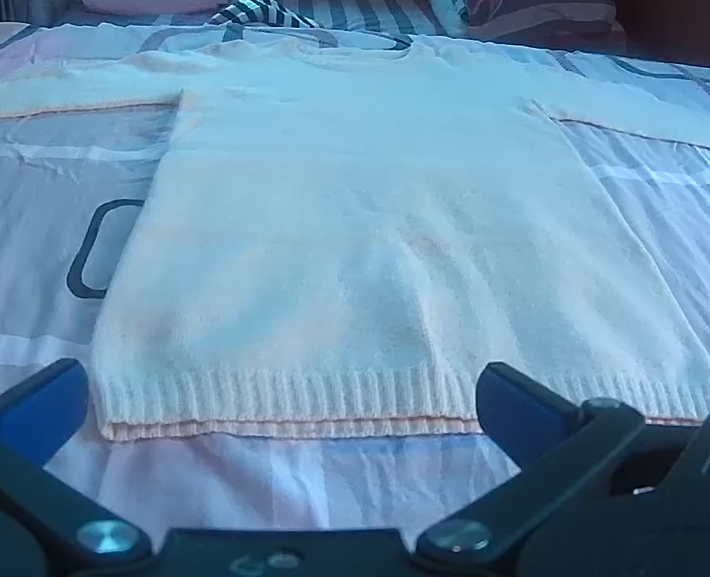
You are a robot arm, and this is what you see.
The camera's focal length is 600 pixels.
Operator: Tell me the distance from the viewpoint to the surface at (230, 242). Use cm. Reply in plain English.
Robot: It's roughly 38.6 cm from the lens.
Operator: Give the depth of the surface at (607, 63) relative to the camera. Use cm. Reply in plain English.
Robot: The depth is 78.7 cm.
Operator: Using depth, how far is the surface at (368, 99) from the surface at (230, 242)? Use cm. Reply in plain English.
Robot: The distance is about 28.1 cm.
